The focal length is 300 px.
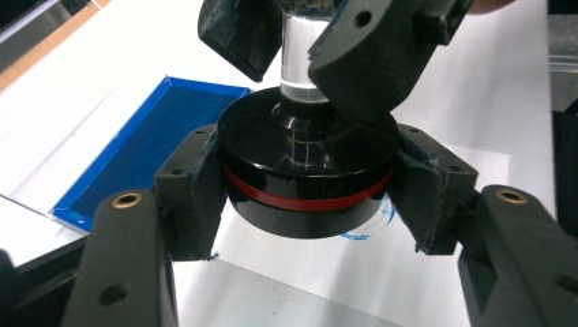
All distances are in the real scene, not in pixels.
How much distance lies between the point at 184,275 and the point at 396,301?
11.2 centimetres

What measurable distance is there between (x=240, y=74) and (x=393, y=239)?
18.4 cm

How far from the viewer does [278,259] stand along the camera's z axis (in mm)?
160

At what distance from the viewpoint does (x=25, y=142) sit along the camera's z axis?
0.874ft

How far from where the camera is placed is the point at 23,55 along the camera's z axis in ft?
1.393

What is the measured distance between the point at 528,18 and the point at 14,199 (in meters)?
0.421

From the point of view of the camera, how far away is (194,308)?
6.09 inches

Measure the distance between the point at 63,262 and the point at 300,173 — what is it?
1.96 inches

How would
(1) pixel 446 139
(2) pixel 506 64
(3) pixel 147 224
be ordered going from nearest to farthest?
(3) pixel 147 224, (1) pixel 446 139, (2) pixel 506 64

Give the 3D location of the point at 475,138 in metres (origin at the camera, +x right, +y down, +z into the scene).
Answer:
(0.112, -0.015, 0.177)

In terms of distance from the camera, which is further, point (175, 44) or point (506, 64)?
point (175, 44)

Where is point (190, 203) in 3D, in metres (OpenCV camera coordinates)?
(-0.022, 0.009, 0.066)

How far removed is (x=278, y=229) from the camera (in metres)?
0.078

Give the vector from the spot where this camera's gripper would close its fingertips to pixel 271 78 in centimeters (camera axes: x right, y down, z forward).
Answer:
(-1.9, -6.6, 13.9)

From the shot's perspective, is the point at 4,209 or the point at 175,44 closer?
the point at 4,209

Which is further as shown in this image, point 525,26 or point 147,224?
point 525,26

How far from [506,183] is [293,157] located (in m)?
0.146

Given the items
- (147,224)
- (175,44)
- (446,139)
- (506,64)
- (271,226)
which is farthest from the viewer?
(175,44)

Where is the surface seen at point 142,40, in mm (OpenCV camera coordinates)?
(-165, -139, 331)

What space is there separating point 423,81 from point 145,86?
0.241m

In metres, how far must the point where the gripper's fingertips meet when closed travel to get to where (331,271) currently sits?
0.076

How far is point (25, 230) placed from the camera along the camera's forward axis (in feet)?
0.681

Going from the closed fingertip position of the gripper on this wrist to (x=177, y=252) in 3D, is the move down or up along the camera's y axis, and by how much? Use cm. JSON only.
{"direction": "down", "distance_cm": 2.6}

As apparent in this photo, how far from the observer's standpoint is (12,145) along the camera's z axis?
268 mm

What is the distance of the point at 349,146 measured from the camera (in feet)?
0.242

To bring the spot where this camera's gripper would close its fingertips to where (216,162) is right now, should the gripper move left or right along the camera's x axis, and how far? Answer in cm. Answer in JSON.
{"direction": "left", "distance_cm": 2.5}

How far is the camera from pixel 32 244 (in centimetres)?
20.0
